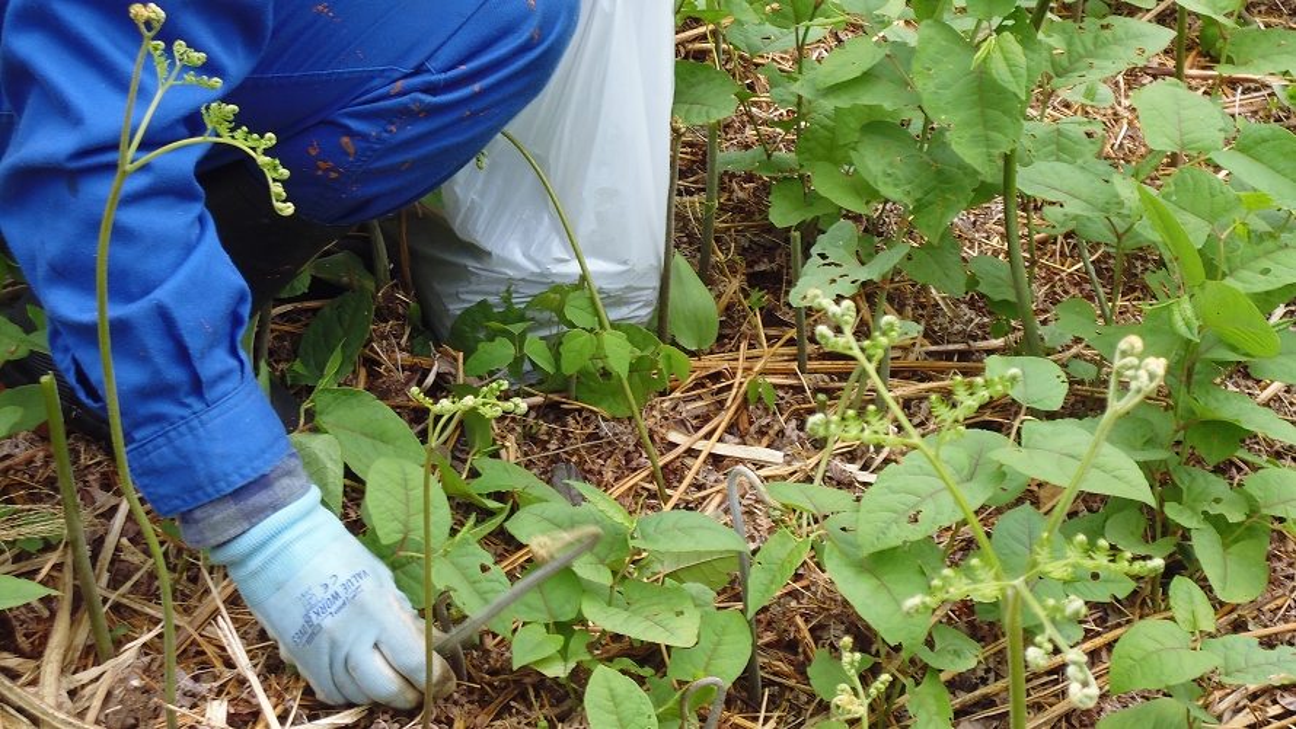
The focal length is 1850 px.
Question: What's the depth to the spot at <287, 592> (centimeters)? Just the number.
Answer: 127

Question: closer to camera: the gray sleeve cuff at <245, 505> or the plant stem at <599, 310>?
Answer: gray sleeve cuff

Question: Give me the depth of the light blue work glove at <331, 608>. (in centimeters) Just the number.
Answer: 127

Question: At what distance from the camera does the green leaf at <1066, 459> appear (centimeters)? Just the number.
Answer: 122

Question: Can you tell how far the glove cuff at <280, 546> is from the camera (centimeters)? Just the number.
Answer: 127

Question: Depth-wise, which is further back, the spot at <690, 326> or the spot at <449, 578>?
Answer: spot at <690, 326>

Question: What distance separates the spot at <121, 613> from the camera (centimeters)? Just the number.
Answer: 136

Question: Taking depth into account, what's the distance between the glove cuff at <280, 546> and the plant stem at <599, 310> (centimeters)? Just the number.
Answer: 34

